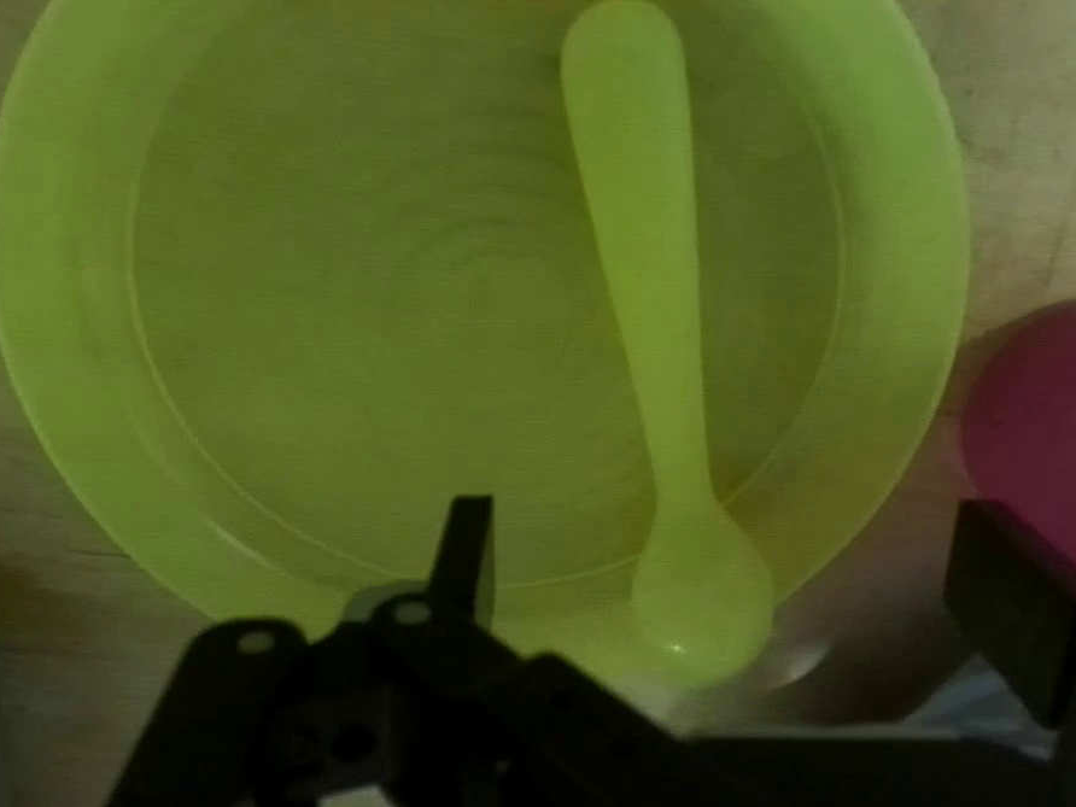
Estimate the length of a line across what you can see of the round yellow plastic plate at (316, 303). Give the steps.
Physical size ≈ 18.3 cm
Edge pixels: (4, 355), (953, 355)
Size in the image = 953 - 4 = 949 px
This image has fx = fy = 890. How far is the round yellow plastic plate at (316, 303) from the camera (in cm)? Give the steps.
Depth = focal length · physical size / size in the image = 890 · 18.3 / 949 = 17.2 cm
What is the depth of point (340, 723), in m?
0.112
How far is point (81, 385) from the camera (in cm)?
17.8
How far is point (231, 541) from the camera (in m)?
0.206
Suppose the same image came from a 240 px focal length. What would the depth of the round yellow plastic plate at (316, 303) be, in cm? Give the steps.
Depth = focal length · physical size / size in the image = 240 · 18.3 / 949 = 4.6 cm
